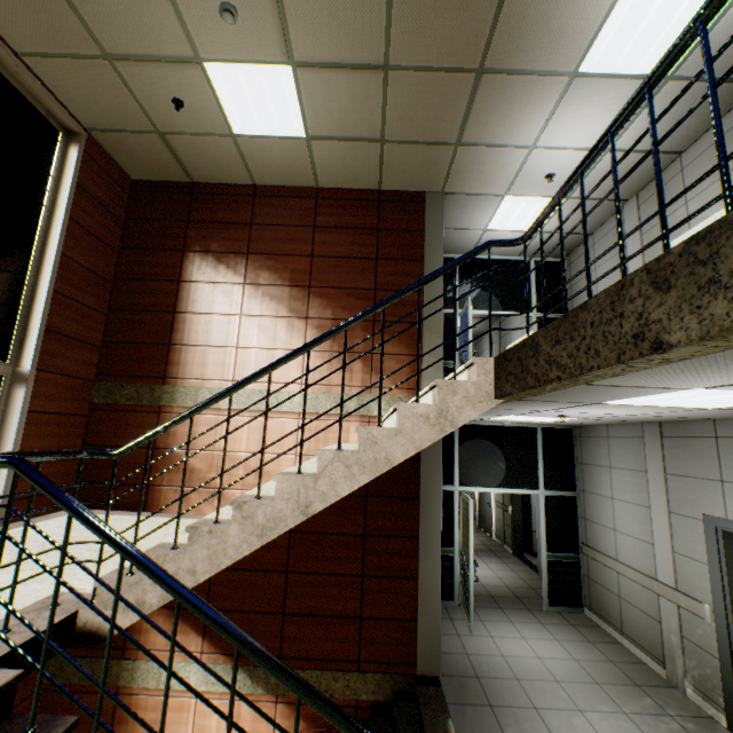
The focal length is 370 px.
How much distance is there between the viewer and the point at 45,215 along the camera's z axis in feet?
15.0

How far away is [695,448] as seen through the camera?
177 inches

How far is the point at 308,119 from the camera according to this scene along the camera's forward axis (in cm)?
462

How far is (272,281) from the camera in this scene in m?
5.61

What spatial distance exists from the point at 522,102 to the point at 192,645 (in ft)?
25.5

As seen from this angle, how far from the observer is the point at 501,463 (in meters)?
7.02

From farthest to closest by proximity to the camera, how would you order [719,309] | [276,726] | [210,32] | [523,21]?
[210,32] → [523,21] → [276,726] → [719,309]

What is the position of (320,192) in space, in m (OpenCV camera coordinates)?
(-0.75, -2.79, 5.89)

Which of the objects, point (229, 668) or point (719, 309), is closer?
point (719, 309)

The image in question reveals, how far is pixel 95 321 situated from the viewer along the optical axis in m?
5.28

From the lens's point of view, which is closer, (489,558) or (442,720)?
(442,720)

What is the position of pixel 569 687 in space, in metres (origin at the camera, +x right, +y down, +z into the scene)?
(2.49, 3.93, 4.49)

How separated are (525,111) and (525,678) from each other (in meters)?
6.98

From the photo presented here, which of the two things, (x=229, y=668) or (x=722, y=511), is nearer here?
(x=722, y=511)

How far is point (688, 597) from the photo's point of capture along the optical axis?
4438 millimetres

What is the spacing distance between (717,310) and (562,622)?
7240 millimetres

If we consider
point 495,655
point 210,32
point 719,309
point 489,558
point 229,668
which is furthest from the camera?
point 489,558

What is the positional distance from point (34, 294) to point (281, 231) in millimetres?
3233

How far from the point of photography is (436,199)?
583cm

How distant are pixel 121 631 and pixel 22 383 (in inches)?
157

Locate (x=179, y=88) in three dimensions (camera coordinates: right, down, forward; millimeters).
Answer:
(-2189, -3247, 4285)

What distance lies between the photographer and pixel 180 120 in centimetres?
473

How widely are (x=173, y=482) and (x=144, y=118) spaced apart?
4817 millimetres
